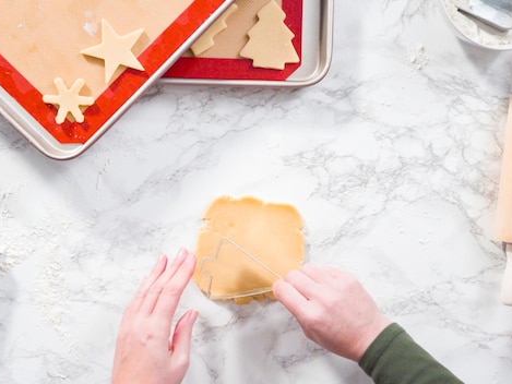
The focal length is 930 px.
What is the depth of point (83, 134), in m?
1.174
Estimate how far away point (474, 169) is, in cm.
126.0
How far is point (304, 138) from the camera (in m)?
1.245
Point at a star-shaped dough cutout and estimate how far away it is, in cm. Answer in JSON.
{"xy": [115, 50], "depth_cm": 114.8}
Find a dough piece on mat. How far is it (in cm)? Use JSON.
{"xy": [251, 239], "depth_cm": 122.0}
